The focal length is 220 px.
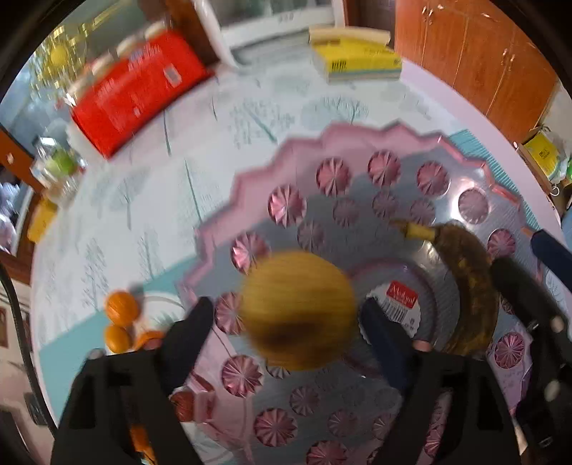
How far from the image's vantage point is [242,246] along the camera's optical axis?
14.7 cm

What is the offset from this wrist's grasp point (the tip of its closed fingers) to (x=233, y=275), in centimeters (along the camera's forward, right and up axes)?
(1.2, -3.4, 1.3)

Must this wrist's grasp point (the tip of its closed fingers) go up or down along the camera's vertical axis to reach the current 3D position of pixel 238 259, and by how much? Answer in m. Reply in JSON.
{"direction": "up", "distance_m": 0.024}

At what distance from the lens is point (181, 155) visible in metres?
0.274

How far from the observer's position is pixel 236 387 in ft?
0.373

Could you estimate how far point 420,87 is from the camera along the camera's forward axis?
0.250 m

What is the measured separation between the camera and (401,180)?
0.511 ft

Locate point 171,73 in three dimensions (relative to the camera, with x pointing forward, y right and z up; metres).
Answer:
(0.296, -0.226, 0.338)

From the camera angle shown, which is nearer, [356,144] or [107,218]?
[356,144]

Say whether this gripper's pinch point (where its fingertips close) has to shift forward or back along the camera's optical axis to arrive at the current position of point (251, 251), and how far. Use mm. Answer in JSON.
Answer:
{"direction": "forward", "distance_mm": 20}

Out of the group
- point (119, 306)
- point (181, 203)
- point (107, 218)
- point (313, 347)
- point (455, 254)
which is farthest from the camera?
point (107, 218)

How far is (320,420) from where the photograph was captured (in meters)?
0.113

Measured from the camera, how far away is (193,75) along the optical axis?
328 mm

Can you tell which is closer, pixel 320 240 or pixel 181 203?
pixel 320 240

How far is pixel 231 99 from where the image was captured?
30.6cm

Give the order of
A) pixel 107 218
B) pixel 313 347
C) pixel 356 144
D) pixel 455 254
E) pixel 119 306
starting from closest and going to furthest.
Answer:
1. pixel 313 347
2. pixel 455 254
3. pixel 356 144
4. pixel 119 306
5. pixel 107 218

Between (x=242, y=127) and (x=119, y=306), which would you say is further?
(x=242, y=127)

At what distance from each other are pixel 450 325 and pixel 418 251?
70 millimetres

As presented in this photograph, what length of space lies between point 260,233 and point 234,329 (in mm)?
68

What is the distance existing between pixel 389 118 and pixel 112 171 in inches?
19.08

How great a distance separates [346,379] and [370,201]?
14.0cm

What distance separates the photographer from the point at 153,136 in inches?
12.59

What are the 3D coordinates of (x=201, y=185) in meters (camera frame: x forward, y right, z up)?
(0.242, -0.099, 0.067)

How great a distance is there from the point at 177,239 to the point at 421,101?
1.279 ft

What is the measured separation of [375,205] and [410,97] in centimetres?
24.1

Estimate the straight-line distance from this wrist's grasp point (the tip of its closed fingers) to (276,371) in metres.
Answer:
0.054

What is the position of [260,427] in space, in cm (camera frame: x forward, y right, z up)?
(10.0, -1.5, -11.4)
